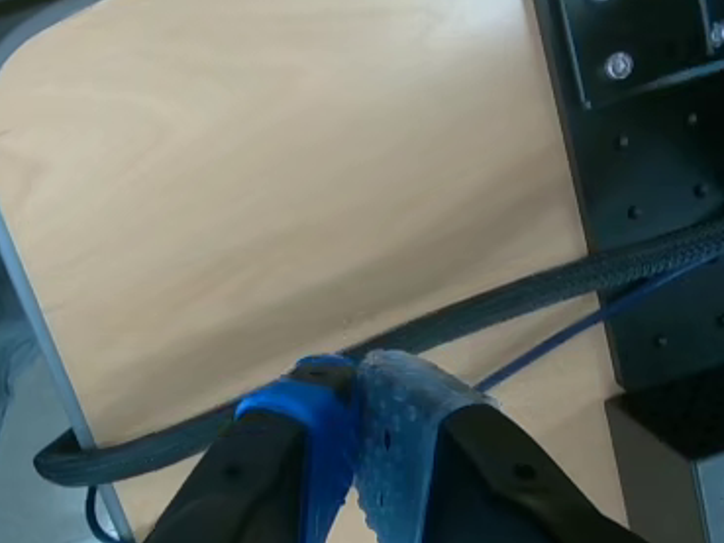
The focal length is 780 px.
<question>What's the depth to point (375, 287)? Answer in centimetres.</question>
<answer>34.7 centimetres.</answer>
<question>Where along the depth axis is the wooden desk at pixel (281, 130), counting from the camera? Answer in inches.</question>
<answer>13.0 inches.</answer>
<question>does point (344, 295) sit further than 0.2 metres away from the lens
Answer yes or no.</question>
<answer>Yes.</answer>
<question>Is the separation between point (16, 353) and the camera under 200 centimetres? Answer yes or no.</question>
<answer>Yes.</answer>
